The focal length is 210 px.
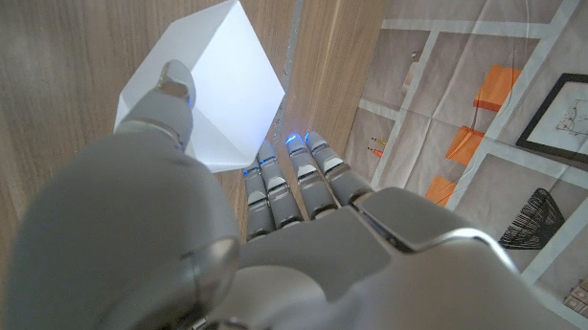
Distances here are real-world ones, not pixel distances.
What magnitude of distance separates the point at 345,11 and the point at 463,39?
0.221m

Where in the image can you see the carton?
(206, 89)

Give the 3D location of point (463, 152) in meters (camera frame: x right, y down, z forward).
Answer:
(0.321, -0.021, 0.421)

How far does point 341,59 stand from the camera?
0.481 m

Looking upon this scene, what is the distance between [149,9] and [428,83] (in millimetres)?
489

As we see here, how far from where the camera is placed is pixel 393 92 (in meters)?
0.512

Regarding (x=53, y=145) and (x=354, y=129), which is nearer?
(x=53, y=145)

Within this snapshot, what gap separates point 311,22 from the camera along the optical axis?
15.57 inches

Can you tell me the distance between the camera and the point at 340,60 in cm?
48.1

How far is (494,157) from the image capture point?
0.390m

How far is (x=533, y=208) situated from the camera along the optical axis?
36.1 cm

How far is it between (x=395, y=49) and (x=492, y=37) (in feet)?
0.541

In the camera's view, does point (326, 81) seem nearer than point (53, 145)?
No

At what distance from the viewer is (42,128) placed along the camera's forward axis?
0.723 feet

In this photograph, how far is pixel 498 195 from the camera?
1.282 feet

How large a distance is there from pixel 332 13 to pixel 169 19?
29.3cm

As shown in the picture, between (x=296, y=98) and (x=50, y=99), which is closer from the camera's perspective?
(x=50, y=99)

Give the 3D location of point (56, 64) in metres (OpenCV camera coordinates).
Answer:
(-0.243, -0.094, 0.212)
